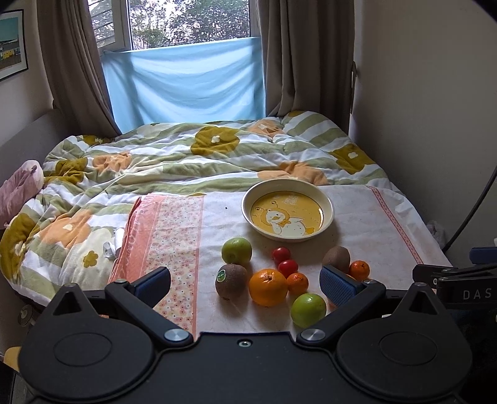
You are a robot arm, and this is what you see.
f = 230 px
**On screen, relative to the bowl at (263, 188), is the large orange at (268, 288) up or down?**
down

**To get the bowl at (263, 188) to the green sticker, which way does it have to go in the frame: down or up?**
down

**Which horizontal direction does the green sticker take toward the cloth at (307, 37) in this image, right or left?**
right

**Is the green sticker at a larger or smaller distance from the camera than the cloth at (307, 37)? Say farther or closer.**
closer

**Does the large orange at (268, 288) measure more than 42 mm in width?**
yes

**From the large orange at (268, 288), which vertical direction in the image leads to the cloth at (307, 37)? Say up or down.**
up

